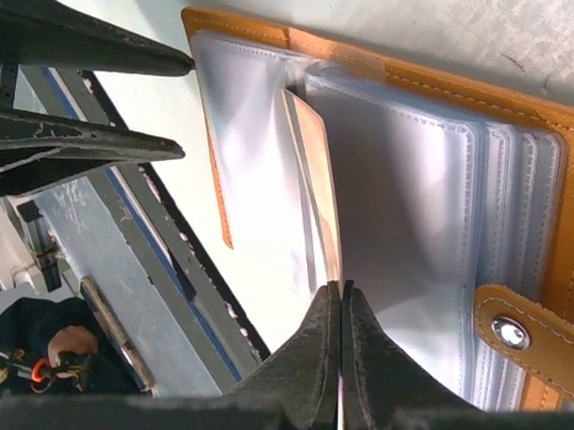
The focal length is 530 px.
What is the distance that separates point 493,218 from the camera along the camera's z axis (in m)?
0.107

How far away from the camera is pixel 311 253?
184mm

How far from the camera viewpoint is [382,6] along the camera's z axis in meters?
0.126

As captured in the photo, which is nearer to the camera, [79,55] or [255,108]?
[255,108]

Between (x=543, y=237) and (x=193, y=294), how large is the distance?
28.3 cm

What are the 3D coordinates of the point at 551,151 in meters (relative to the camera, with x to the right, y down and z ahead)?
(0.050, -0.012, 0.096)

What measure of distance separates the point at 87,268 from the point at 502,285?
2.099 ft

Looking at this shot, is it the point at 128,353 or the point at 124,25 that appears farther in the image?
the point at 128,353

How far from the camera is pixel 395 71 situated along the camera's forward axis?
0.412 ft

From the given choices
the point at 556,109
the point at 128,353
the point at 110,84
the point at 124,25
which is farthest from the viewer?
the point at 128,353

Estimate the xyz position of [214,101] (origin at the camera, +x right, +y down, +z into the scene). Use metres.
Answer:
(-0.025, -0.040, 0.194)

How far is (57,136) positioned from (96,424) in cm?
16.2

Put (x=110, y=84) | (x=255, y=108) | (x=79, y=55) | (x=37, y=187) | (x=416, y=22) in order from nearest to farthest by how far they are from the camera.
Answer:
(x=416, y=22), (x=255, y=108), (x=79, y=55), (x=37, y=187), (x=110, y=84)

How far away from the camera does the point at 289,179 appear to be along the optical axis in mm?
176

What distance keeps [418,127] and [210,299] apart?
25.0 centimetres

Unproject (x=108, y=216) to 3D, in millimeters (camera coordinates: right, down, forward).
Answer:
(-142, 2, 447)

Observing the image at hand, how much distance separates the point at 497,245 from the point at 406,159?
2.8cm

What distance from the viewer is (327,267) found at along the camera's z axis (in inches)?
6.76

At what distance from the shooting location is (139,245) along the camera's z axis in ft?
1.338

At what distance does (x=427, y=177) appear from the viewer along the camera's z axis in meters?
0.116

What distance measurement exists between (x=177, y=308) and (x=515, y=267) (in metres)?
0.323

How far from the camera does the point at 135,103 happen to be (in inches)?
11.54

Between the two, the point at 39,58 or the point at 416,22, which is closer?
the point at 416,22
